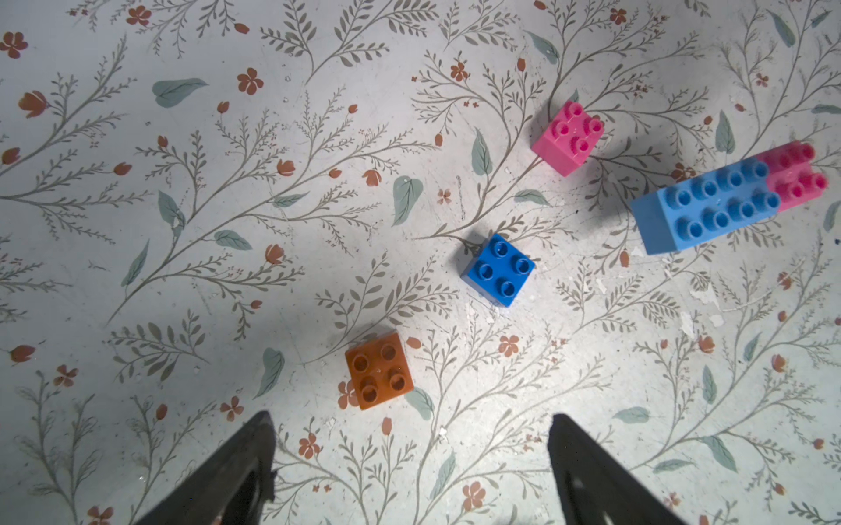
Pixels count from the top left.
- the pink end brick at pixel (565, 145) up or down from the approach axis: up
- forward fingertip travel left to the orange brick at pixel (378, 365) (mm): 61
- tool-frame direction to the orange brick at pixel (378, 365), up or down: down
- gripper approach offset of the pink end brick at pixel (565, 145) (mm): 141
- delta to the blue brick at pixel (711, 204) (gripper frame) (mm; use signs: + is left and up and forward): [-151, 44, 87]
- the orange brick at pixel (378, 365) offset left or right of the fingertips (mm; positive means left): 24
